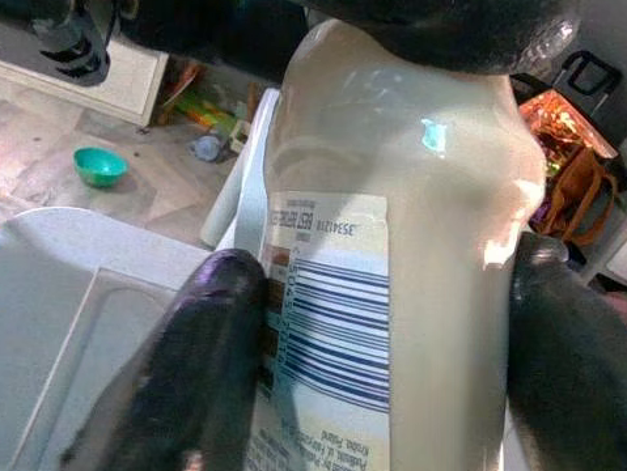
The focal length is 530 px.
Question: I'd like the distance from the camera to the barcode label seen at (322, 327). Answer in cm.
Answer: That's 8 cm.

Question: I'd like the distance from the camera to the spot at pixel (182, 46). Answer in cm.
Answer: That's 12 cm.

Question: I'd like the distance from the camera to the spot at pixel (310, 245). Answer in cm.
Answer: That's 8 cm.

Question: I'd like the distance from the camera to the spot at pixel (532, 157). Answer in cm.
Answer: That's 7 cm.

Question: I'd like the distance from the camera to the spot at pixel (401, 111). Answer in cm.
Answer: That's 7 cm.

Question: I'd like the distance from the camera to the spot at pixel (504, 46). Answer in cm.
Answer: That's 7 cm.

